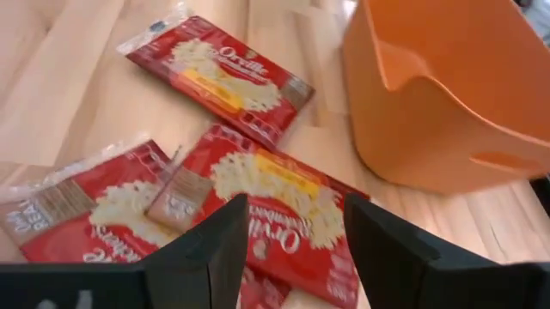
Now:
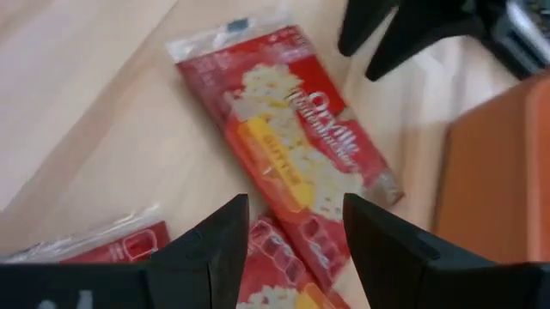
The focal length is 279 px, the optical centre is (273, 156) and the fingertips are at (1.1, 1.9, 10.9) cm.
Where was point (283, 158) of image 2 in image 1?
[214, 85]
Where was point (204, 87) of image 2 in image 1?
[149, 62]
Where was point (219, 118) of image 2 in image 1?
[164, 75]
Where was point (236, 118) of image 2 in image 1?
[175, 72]
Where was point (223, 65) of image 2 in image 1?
[155, 49]
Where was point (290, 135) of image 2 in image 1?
[214, 73]
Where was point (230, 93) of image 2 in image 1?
[166, 61]
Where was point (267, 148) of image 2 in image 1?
[201, 83]
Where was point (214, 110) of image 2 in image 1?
[159, 72]
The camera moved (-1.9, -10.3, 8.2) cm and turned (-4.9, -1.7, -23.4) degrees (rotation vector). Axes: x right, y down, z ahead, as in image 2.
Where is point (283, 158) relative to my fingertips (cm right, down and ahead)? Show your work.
In image 1: (214, 85)
Lens distortion: small
With the camera's turn undone = (214, 85) rotated by (4.9, 1.7, 23.4) degrees = (259, 43)
Shift in y = 43 - 158 = -115 px
Pixels from centre = 43 - 156 = -113 px
Depth = (focal length * move down - pixels from centre * move ahead) / shift = (279 * (-10.3) - (-113) * 8.2) / (-115) = (-2873.7 - (-926.6)) / (-115) = -1947.1 / (-115) = 16.9 cm
Right of the camera = (x - centre x) * depth / focal length = (283 - 273) * 16.9 / 279 = 0.6 cm
Down from the camera = (y - centre y) * depth / focal length = (158 - 156) * 16.9 / 279 = 0.1 cm
From the fingertips = (right, down, depth) - fingertips = (0.6, 0.1, 16.9) - (1.1, 1.9, 10.9) = (-0.5, -1.8, 6.0) cm
Between the fingers? no
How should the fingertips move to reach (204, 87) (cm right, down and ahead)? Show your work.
In image 1: (149, 62)
Lens distortion: small
With the camera's turn undone = (149, 62) rotated by (4.9, 1.7, 23.4) degrees = (207, -5)
Shift in y = -5 - 87 = -92 px
Pixels from centre = -5 - 156 = -161 px
Depth = (focal length * move down - pixels from centre * move ahead) / shift = (279 * (-10.3) - (-161) * 8.2) / (-92) = (-2873.7 - (-1320.2)) / (-92) = -1553.5 / (-92) = 16.9 cm
Right of the camera = (x - centre x) * depth / focal length = (204 - 273) * 16.9 / 279 = -4.2 cm
Down from the camera = (y - centre y) * depth / focal length = (87 - 156) * 16.9 / 279 = -4.2 cm
From the fingertips = (right, down, depth) - fingertips = (-4.2, -4.2, 16.9) - (1.1, 1.9, 10.9) = (-5.3, -6.1, 6.0) cm
Between the fingers? no
